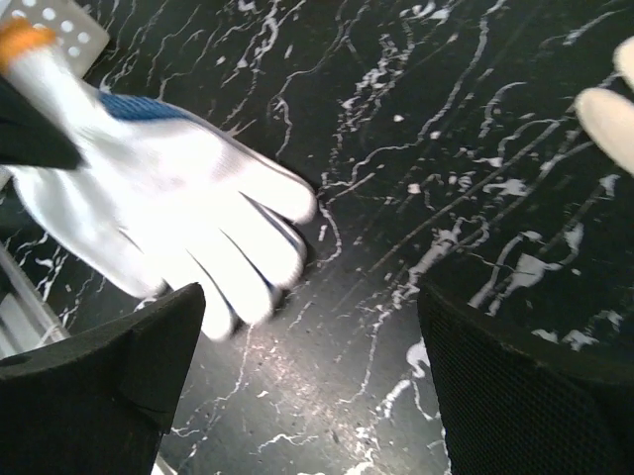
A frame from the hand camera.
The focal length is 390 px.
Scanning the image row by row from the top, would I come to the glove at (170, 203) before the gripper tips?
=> Yes.
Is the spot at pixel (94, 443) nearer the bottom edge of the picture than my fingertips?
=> Yes.
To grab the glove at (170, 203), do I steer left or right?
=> I'm going with left.
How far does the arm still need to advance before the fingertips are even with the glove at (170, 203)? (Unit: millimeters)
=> 99 mm.
